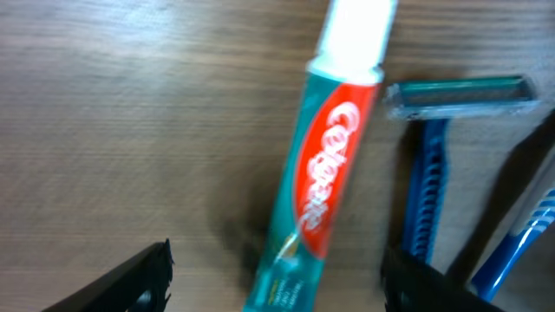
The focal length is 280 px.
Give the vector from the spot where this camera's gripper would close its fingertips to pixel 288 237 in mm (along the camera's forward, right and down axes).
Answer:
(15, 5, -2)

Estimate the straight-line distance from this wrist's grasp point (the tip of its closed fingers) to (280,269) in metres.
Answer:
0.029

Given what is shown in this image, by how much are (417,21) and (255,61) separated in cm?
5.8

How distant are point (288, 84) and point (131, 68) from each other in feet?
0.190

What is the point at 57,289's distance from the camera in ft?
0.481

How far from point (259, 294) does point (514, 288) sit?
132mm

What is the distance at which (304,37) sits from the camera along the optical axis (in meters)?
0.098

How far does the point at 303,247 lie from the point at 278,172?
0.032 metres

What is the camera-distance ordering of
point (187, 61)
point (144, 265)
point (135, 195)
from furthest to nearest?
1. point (135, 195)
2. point (187, 61)
3. point (144, 265)

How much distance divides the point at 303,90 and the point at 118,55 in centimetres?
6.8

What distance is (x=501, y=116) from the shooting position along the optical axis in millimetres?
108

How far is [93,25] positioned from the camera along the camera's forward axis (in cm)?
9.7

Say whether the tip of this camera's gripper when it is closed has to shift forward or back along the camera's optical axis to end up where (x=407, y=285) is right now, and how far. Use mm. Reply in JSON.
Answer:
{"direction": "back", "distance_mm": 18}

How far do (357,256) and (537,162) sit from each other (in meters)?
0.085

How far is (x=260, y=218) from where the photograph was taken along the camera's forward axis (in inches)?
4.98

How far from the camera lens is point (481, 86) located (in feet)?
0.290

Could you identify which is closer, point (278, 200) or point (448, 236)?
point (278, 200)

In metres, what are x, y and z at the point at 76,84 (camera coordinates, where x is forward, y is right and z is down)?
(0.105, -0.076, -0.027)

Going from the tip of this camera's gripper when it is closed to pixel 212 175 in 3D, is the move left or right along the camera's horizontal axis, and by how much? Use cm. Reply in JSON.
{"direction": "left", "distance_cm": 2.7}

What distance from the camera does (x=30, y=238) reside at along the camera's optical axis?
0.437ft

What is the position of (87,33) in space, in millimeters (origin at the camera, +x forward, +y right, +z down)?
(98, -67, -43)

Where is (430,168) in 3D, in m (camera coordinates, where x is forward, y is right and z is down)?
(0.106, 0.058, 0.004)

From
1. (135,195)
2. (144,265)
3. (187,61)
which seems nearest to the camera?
(144,265)

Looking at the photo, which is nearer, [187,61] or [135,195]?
[187,61]

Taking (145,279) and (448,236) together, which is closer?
(145,279)

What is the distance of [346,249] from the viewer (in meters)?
0.135

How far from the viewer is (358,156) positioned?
115 mm
